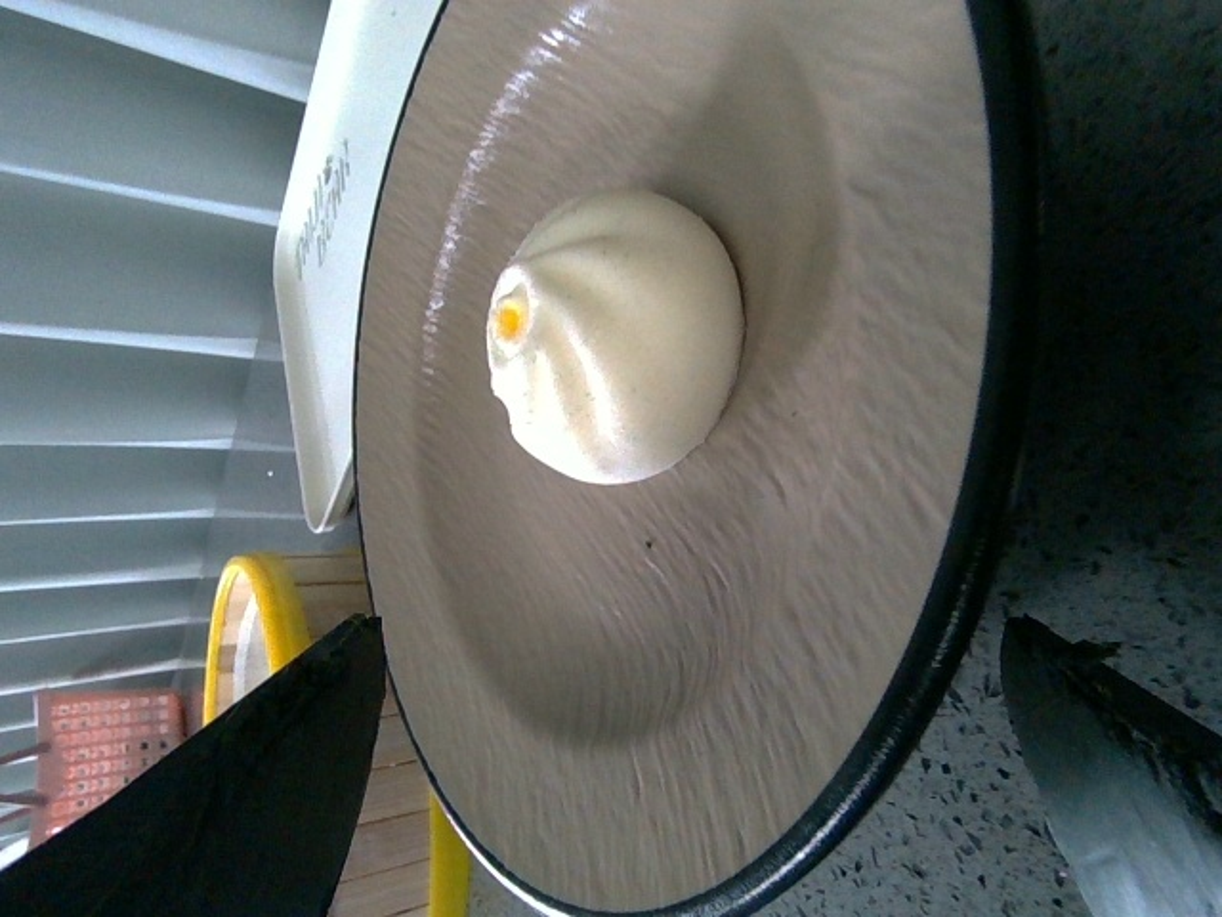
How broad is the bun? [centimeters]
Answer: 4.9 cm
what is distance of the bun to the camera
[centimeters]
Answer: 13.2 cm
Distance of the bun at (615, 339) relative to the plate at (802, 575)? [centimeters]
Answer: 5.1 cm
